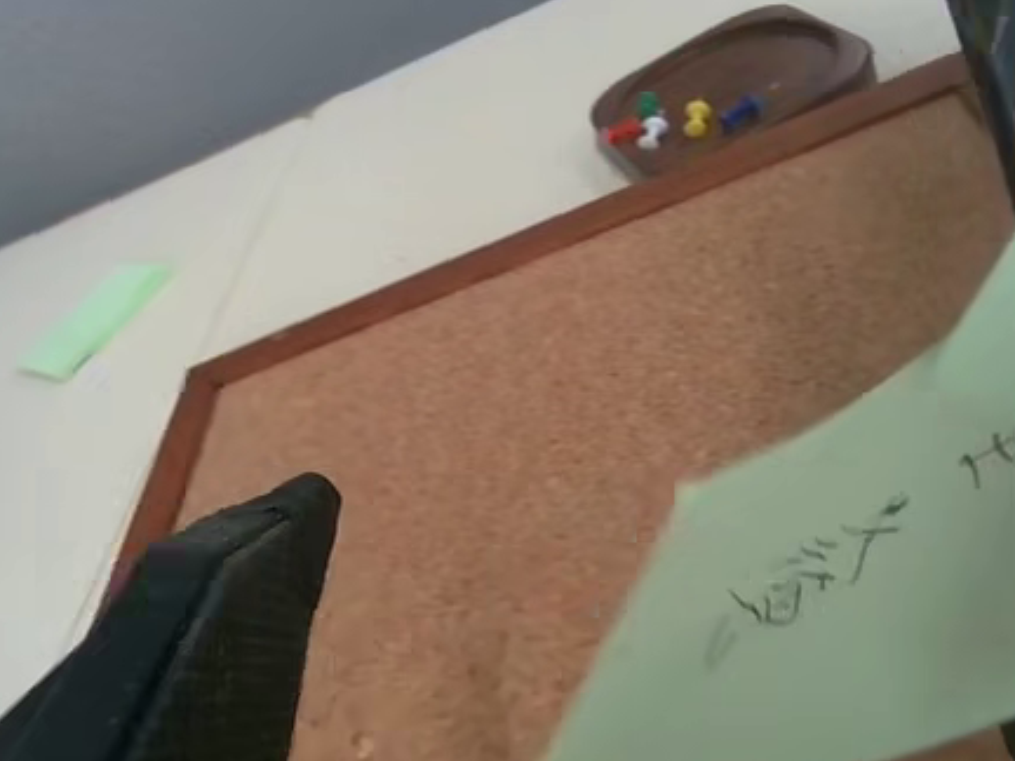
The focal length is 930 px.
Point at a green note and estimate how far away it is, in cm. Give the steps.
Pixel: (109, 306)
Endpoints: (38, 374), (155, 265)
Apparent size = √((155 - 38)² + (374 - 265)²) = 160 px
Actual size ≈ 7.9 cm
Depth = focal length × actual size / apparent size = 930 × 7.9 / 160 = 45.9 cm
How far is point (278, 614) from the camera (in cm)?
8.3
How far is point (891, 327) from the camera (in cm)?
21.5
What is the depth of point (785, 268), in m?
0.245
